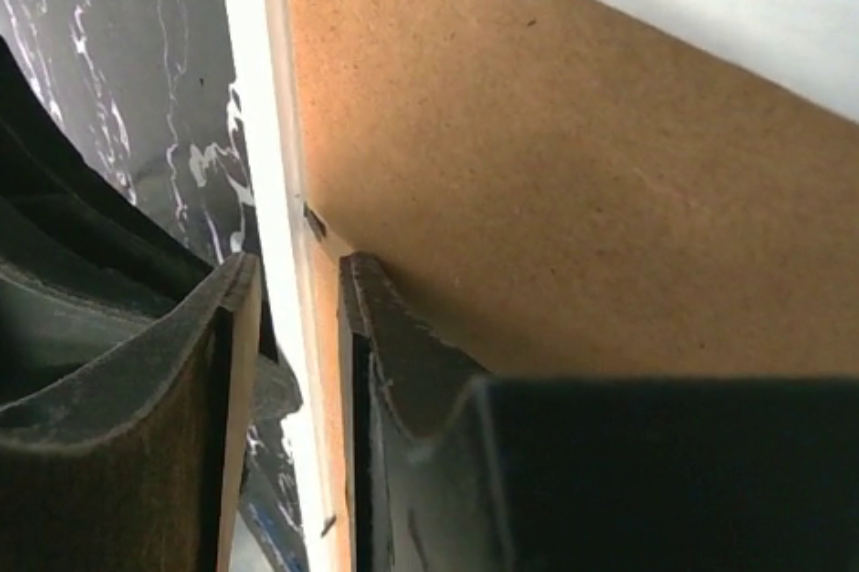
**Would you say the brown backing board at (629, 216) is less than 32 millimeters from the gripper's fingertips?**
no

